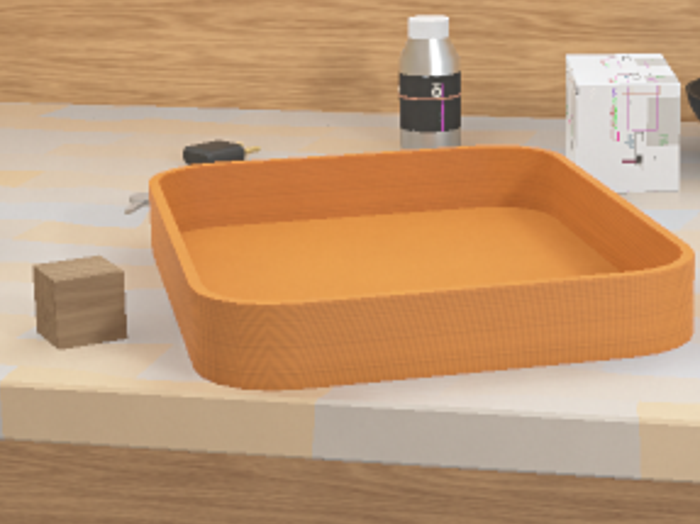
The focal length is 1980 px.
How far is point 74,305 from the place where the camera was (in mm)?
1009

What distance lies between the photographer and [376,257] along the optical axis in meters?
1.152

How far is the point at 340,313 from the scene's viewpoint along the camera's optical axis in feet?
3.058

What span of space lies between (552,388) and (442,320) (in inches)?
2.44

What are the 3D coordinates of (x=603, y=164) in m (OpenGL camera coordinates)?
(0.167, 0.064, -1.295)

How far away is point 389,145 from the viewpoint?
4.823ft

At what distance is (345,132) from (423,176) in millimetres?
277

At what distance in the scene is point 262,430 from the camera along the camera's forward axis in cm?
93.4

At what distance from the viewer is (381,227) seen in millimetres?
1218

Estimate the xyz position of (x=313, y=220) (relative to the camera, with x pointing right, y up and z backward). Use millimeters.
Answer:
(-23, 26, -1241)

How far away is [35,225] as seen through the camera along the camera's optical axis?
49.73 inches

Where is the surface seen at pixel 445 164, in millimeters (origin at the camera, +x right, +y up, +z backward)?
(60, 62, -1250)

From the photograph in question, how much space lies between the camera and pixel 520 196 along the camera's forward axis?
1.254 metres

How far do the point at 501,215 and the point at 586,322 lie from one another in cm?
28.9

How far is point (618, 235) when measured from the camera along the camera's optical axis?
1.104m
